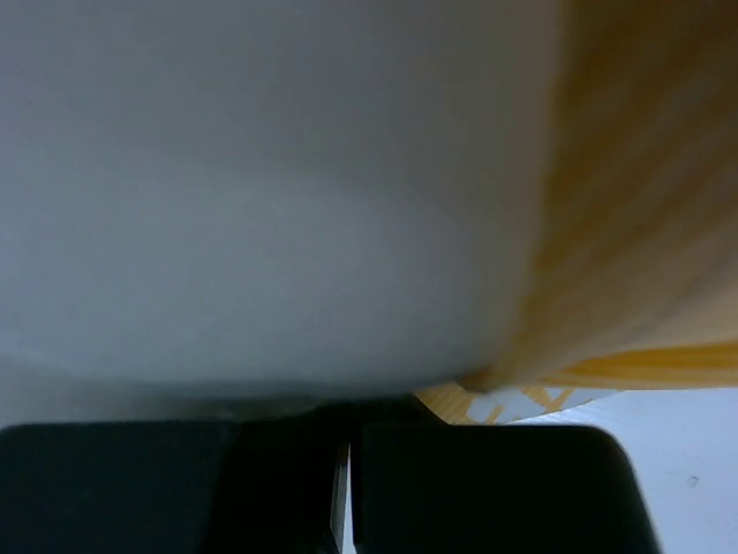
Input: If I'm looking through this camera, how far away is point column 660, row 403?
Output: around 18.5 cm
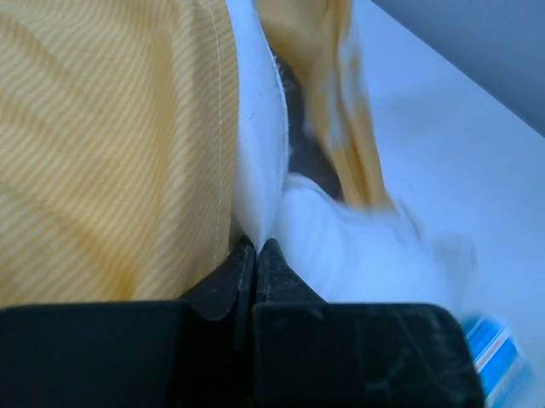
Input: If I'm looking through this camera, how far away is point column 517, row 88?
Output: around 57.3 cm
